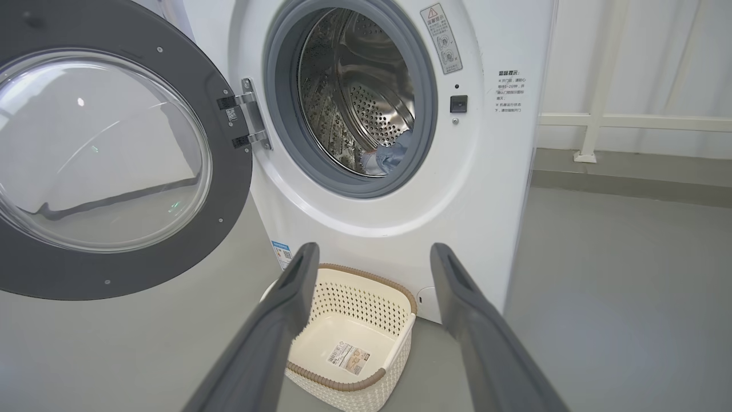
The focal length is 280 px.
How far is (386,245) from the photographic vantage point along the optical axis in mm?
524

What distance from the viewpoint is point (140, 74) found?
1.239 feet

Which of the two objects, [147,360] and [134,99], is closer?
[134,99]

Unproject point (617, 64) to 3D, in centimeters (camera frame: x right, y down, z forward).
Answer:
(75.2, -41.4, 80.3)

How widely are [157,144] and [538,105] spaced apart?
513mm

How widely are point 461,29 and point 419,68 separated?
0.065m

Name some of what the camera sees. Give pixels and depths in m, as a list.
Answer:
- basket [400, 302]: 0.524 m

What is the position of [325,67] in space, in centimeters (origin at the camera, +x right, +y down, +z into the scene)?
(-9.5, -33.2, 68.6)

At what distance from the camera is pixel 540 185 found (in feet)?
3.234

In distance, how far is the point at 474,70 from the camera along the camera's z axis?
1.075 ft

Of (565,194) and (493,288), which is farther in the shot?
(565,194)

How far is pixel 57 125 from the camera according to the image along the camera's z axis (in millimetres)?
322

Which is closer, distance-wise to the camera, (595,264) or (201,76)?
(201,76)

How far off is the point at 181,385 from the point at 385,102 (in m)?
0.784

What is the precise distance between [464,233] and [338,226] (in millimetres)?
249

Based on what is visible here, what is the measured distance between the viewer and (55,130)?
32.2 cm

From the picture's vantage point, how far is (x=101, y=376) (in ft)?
1.913

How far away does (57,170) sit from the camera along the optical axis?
0.329 m
